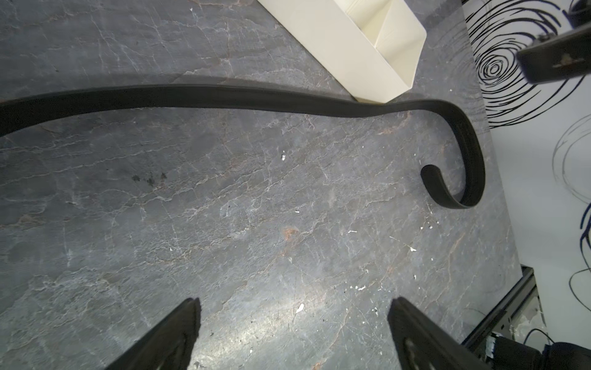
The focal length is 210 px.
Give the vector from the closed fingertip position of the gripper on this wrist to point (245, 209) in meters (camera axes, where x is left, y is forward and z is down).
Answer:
(0.053, 0.131, -0.027)

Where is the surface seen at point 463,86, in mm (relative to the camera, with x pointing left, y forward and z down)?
(-412, 500, -228)

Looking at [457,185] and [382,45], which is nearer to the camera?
[382,45]

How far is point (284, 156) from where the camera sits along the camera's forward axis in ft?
0.842

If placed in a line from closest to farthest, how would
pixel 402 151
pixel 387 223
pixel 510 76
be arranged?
pixel 387 223, pixel 402 151, pixel 510 76

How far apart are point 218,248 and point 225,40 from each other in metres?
0.219

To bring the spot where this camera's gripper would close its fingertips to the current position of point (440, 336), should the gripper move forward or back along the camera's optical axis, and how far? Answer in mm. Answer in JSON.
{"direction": "back", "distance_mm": 29}

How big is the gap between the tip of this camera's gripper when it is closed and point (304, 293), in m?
0.167

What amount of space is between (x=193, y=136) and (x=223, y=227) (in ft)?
0.303

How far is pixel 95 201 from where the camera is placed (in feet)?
0.562

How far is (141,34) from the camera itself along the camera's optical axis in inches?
7.90

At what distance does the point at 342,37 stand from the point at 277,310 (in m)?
0.311

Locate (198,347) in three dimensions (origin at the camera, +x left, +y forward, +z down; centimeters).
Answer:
(8.9, 19.2, 14.0)

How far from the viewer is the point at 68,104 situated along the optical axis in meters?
0.166

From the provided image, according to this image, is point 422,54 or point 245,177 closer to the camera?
point 245,177

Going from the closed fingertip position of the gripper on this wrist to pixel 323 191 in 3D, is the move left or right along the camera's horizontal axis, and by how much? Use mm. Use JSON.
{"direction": "right", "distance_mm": 40}

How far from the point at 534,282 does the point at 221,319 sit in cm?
79.0

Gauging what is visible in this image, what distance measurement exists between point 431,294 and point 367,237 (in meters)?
0.173

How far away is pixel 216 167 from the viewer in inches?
8.60

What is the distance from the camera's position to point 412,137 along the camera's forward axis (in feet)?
1.254

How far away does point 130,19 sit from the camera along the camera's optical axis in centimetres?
19.8

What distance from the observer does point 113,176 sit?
0.586 feet

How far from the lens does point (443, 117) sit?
1.443 ft

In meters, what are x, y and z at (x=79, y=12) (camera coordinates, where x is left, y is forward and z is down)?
(0.188, 0.181, -0.143)

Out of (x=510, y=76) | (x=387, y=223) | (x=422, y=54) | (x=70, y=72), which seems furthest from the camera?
(x=510, y=76)

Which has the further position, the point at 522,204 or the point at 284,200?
the point at 522,204

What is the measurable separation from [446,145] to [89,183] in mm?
565
